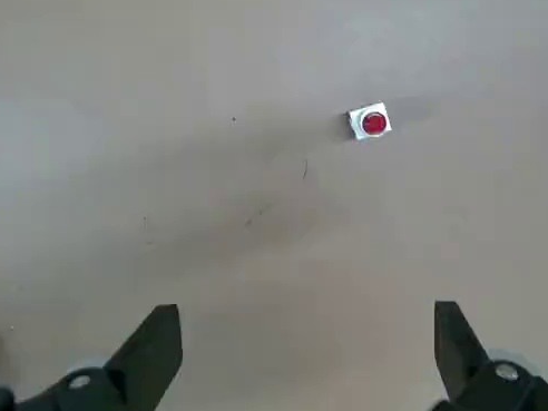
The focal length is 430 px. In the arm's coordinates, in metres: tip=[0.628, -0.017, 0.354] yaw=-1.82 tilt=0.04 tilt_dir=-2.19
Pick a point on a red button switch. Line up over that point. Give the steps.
Red button switch: at (370, 121)
Spot straight below the gripper: (317, 162)
Gap right in the picture ≈ 0.055 m
Gap up in the picture ≈ 0.050 m
Picture right, in the arm's axes = (cos(yaw), sin(yaw)) = (cos(-1.82), sin(-1.82)) = (-0.247, -0.969)
Picture up, in the arm's axes = (-sin(yaw), cos(yaw)) = (0.969, -0.247)
Move = gap right × picture right + gap up × picture up = 0.055 × (-0.247, -0.969) + 0.050 × (0.969, -0.247) = (0.035, -0.066) m
Goal = tip + move = (0.628, -0.017) + (0.035, -0.066) = (0.663, -0.083) m
Distance to move = √(0.035² + (-0.066)²) = 0.075 m
Lined up already (within 0.02 m)? 0.075 ≥ 0.02, so no
